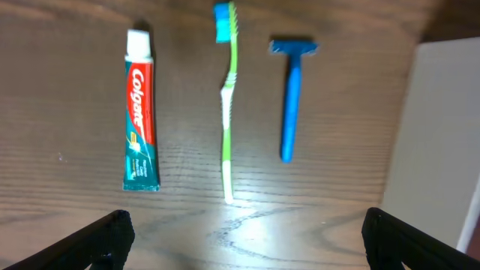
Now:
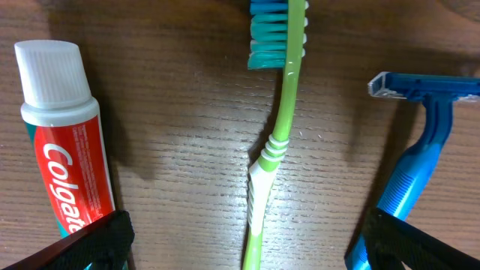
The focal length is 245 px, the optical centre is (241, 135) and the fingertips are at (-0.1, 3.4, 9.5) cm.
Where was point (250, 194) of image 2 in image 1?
[220, 102]
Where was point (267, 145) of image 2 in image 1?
[227, 77]
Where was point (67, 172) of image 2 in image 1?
[140, 86]
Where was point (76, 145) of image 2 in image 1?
[145, 73]
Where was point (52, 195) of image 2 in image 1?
[130, 98]
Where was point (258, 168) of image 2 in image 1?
[224, 88]
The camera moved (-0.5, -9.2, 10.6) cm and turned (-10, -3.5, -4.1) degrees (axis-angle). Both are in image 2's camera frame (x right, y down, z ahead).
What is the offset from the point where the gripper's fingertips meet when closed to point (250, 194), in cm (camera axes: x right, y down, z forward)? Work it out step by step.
Match in image 1: (220, 102)
Lens distortion: small
Corrected for the turn = (220, 102) rotated by (10, 3.5, 4.1) degrees = (239, 56)
Disparity in y = 56 − 194 = -138 px
Pixels from centre = 56 − 135 = -79 px
Depth = (focal length × move down − pixels from centre × move ahead) / disparity = (245 × (-9.2) − (-79) × 10.6) / (-138) = (-2254 − (-837.4)) / (-138) = -1416.6 / (-138) = 10.3 cm
Right of the camera = (x − centre x) × depth / focal length = (250 − 241) × 10.3 / 245 = 0.4 cm
Down from the camera = (y − centre y) × depth / focal length = (194 − 135) × 10.3 / 245 = 2.5 cm
Offset = (right, down, depth) − fingertips = (0.4, 2.5, 10.3) − (-0.1, 3.4, 9.5) = (0.5, -0.9, 0.8) cm
Between the fingers? maybe
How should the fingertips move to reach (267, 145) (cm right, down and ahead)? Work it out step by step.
Match in image 1: (227, 77)
Lens distortion: small
Corrected for the turn = (227, 77) rotated by (10, 3.5, 4.1) degrees = (248, 29)
Disparity in y = 29 − 145 = -116 px
Pixels from centre = 29 − 135 = -106 px
Depth = (focal length × move down − pixels from centre × move ahead) / disparity = (245 × (-9.2) − (-106) × 10.6) / (-116) = (-2254 − (-1123.6)) / (-116) = -1130.4 / (-116) = 9.7 cm
Right of the camera = (x − centre x) × depth / focal length = (267 − 241) × 9.7 / 245 = 1.0 cm
Down from the camera = (y − centre y) × depth / focal length = (145 − 135) × 9.7 / 245 = 0.4 cm
Offset = (right, down, depth) − fingertips = (1.0, 0.4, 9.7) − (-0.1, 3.4, 9.5) = (1.1, -3.0, 0.2) cm
Between the fingers? no
